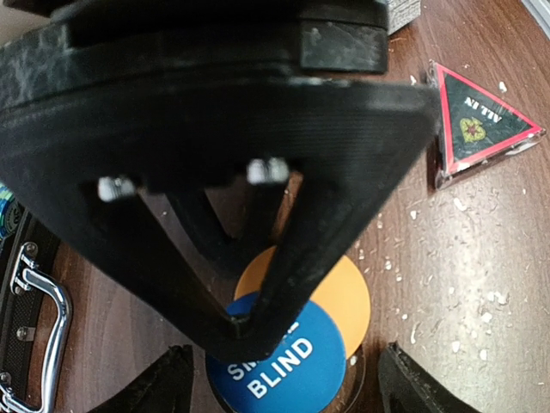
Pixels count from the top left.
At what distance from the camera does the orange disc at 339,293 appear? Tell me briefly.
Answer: The distance between the lens and the orange disc at 339,293 is 4 in.
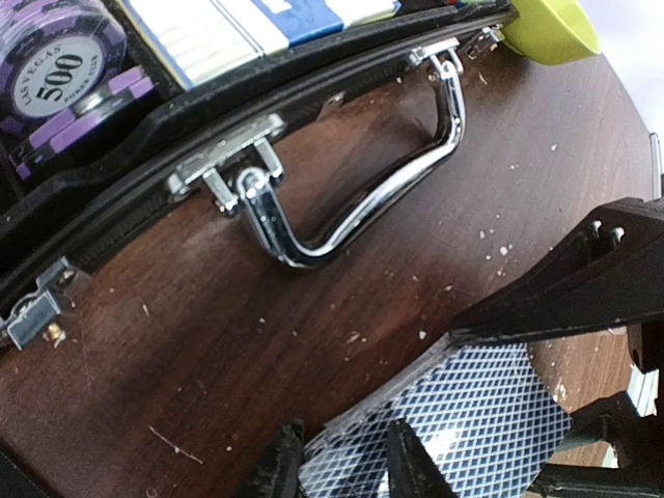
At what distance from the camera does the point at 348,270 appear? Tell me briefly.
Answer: The distance between the lens and the point at 348,270 is 4 in.
